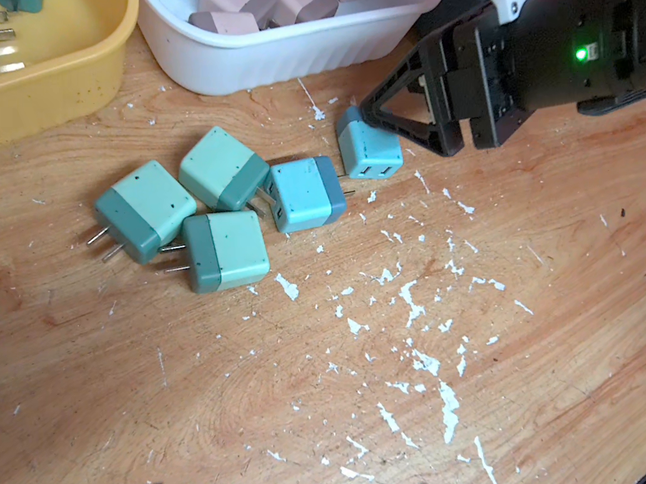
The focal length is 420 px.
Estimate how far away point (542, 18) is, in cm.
21.4
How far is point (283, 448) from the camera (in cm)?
25.3
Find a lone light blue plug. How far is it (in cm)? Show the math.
Position in the image: (369, 147)
Opposite edges: (339, 147), (398, 137)
Span in pixels = √((398 − 339)² + (147 − 137)²) = 60 px
Real span ≈ 4.4 cm
Distance from the camera = focal length × real span ÷ span in pixels = 420 × 4.4 ÷ 60 = 30.8 cm
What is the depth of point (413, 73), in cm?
26.9
